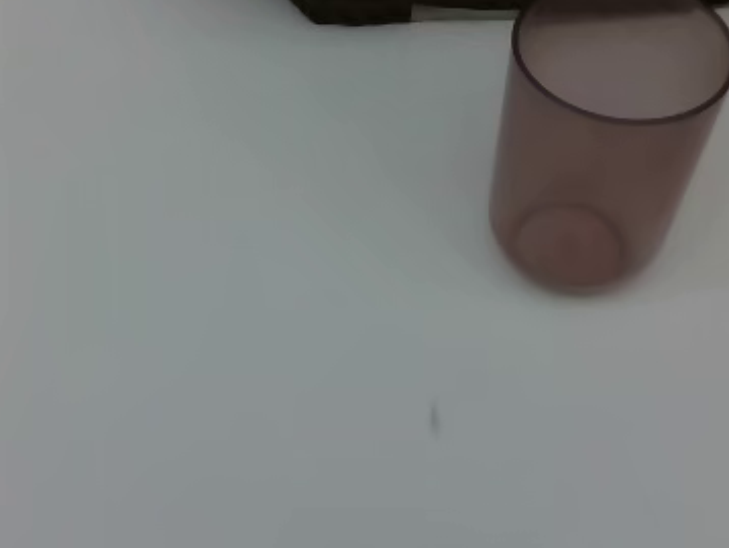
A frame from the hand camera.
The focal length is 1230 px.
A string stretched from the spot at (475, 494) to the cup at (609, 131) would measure 12.2cm.
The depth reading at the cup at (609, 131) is 37.9cm.
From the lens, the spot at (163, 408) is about 42.0cm away.
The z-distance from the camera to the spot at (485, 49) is 54.0cm.
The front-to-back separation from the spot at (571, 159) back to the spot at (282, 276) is 6.5cm.
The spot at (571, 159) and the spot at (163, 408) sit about 15.8cm from each other.
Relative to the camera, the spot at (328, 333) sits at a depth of 44.2cm.
